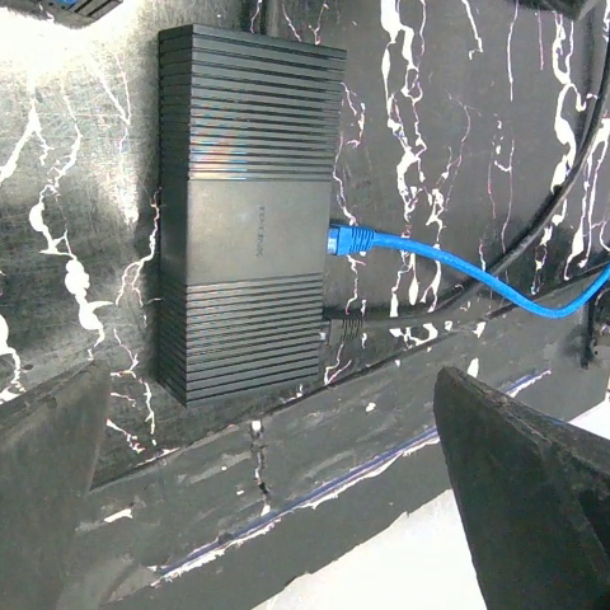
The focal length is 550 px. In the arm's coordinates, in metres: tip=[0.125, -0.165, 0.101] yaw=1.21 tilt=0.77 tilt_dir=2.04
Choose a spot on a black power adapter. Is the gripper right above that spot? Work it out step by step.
Black power adapter: at (249, 85)
Where the gripper would land: (147, 289)
Offset right in the picture ≈ 0.034 m
Offset up in the picture ≈ 0.076 m
Picture right, in the arm's axes = (cos(yaw), sin(yaw)) = (cos(1.21), sin(1.21)) = (0.353, 0.936)
Picture up, in the arm's axes = (-sin(yaw), cos(yaw)) = (-0.936, 0.353)
Move = offset right × picture right + offset up × picture up = 0.034 × (0.353, 0.936) + 0.076 × (-0.936, 0.353) = (-0.059, 0.059) m
Target = tip + move = (0.125, -0.165) + (-0.059, 0.059) = (0.066, -0.106) m
Distance to move = √((-0.059)² + 0.059²) = 0.083 m
Lined up (within 0.02 m)? 0.083 ≥ 0.02, so no
